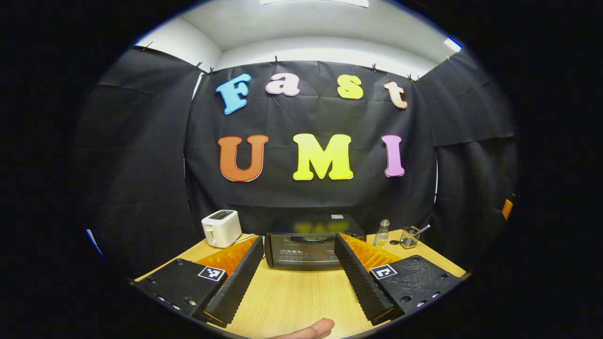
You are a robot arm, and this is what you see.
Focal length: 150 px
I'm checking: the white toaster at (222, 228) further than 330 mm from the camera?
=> yes
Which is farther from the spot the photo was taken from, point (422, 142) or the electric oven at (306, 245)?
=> point (422, 142)
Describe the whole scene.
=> A wide fisheye view shows a light wooden table with a white toaster, a dark oven-like appliance, a clear bottle and a wire holder on it. Black curtains hang behind the table, with colorful letters reading "Fast UMI" on them. Two dark gripper jaws with orange parts reach in from below, and part of a hand shows at the bottom edge.
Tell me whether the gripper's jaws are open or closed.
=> The gripper's jaws are open.
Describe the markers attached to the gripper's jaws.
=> Black-and-white square patterns
